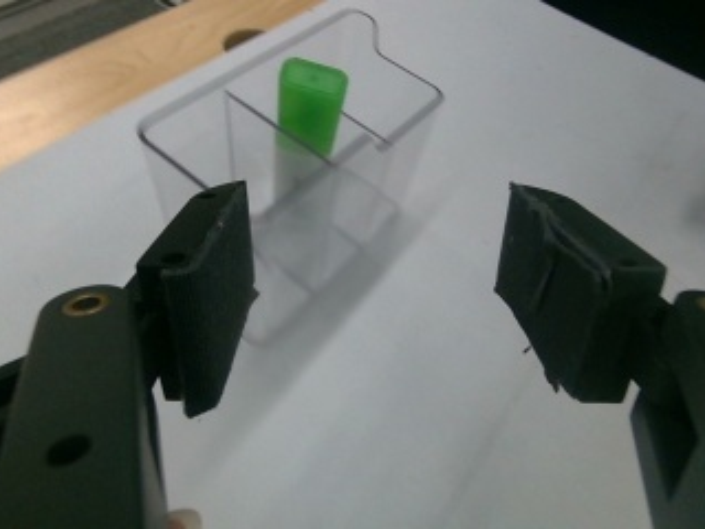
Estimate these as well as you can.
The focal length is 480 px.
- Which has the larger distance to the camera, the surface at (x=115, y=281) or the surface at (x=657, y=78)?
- Between the surface at (x=657, y=78) and the surface at (x=115, y=281), the one that lies farther from the camera is the surface at (x=657, y=78).
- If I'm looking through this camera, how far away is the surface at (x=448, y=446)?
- Along the camera's viewing axis, the surface at (x=448, y=446) is 222 millimetres out.
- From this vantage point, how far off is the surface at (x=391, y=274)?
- The surface at (x=391, y=274) sits 270 millimetres from the camera.
